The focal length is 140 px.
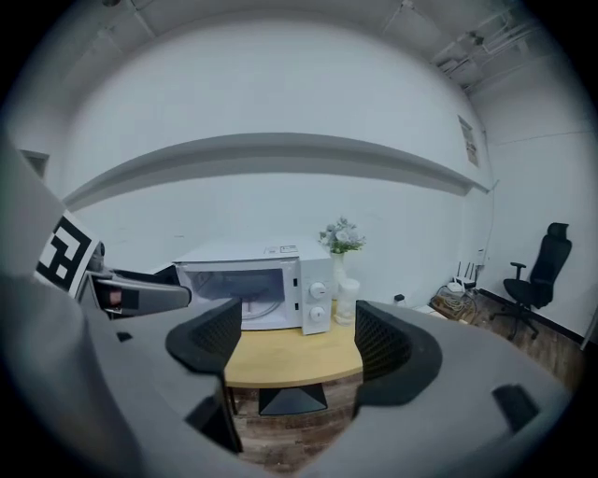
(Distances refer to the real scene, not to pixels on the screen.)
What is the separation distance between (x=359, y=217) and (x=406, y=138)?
0.616 meters

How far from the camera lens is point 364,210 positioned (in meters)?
0.836

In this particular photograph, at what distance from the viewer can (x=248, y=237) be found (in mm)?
766

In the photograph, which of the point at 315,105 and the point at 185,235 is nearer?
the point at 315,105

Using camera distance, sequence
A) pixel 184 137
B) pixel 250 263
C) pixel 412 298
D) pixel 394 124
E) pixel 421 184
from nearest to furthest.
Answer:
1. pixel 250 263
2. pixel 184 137
3. pixel 394 124
4. pixel 421 184
5. pixel 412 298

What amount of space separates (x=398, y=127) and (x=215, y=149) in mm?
1112

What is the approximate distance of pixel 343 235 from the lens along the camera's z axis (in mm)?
468

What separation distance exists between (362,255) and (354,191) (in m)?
0.410

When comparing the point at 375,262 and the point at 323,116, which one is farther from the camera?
the point at 375,262

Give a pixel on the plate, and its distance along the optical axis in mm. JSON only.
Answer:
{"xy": [257, 306], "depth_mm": 449}

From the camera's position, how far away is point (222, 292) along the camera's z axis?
1.680 ft

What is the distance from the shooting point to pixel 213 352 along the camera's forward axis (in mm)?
53

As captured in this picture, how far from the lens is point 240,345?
12.89 inches

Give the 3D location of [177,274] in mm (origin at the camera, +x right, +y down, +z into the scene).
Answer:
(-332, 104, 303)

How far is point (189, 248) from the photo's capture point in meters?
0.728

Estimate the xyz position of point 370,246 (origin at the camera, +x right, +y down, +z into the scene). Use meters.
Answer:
(0.466, 0.069, 0.876)

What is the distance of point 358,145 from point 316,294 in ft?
2.599

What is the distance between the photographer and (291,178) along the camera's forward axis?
754 millimetres

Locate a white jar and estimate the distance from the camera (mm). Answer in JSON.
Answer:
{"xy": [348, 299], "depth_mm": 383}
